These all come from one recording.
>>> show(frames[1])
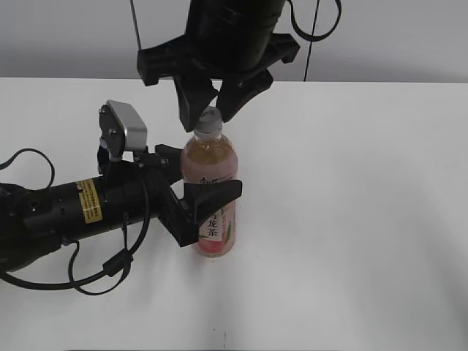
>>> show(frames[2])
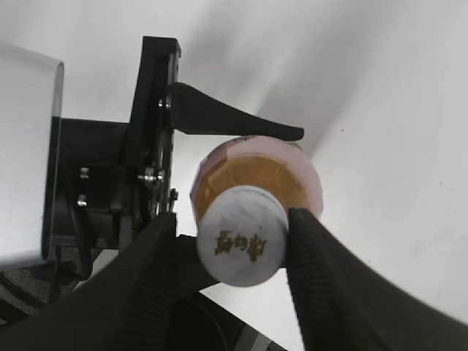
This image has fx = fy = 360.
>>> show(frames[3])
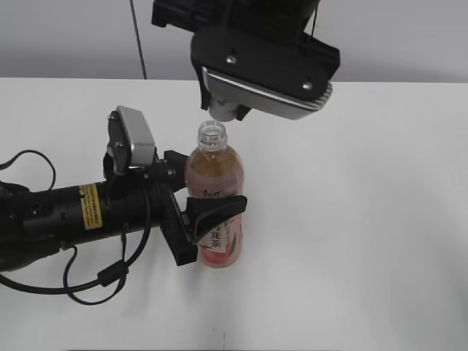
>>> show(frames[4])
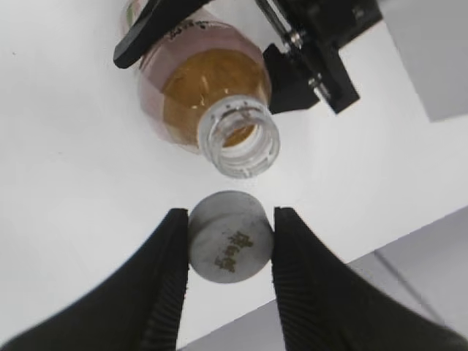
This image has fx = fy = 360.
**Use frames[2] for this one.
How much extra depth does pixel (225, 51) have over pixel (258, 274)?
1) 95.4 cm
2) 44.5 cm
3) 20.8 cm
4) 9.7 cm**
3

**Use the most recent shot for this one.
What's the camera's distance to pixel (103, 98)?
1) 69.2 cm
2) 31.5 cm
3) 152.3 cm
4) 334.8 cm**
2

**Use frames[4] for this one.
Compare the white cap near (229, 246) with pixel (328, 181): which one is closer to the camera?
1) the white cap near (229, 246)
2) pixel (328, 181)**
1

